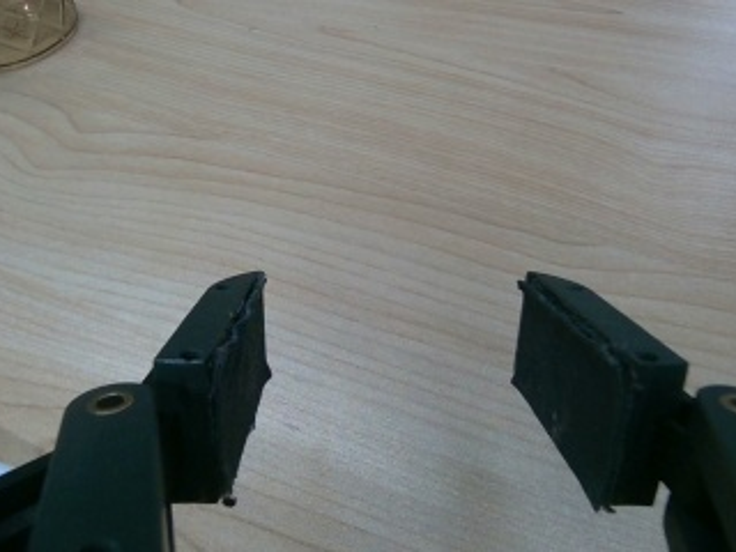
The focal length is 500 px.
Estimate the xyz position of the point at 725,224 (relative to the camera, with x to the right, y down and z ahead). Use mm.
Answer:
(127, -18, 181)

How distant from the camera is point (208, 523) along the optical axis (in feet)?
0.432

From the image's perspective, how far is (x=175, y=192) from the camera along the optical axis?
197 mm

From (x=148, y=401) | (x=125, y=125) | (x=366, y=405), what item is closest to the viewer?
(x=148, y=401)

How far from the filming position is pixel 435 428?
0.473 ft

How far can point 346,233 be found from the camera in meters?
0.183

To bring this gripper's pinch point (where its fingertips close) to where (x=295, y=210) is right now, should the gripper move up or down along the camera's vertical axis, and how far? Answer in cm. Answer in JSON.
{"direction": "up", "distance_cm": 3.2}

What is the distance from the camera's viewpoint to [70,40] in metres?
0.261

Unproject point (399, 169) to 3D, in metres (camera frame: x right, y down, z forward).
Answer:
(0.012, -0.043, 0.200)

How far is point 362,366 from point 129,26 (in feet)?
0.774

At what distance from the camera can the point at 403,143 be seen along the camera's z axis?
0.684ft

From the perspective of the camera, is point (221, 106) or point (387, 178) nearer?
point (387, 178)

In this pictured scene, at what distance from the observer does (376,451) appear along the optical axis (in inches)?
5.55

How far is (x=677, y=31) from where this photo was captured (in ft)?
0.806

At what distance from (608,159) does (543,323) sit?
0.135 metres

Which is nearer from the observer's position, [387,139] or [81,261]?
[81,261]

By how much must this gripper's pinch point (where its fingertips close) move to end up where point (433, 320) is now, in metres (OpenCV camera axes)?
(0.017, 0.008, 0.051)

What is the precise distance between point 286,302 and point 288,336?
1.3cm

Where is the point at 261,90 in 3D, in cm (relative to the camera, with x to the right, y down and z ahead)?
(-5.0, -8.6, 23.1)

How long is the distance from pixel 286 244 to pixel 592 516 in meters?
0.125

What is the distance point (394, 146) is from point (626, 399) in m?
0.156

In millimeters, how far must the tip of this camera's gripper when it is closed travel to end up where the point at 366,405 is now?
48

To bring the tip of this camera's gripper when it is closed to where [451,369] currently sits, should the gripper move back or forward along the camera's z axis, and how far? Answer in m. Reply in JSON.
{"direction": "forward", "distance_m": 0.041}

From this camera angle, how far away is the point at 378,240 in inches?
7.14

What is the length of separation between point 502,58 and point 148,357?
203mm

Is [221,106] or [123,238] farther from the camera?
[221,106]

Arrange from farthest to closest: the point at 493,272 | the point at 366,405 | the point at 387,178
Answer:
the point at 387,178
the point at 493,272
the point at 366,405
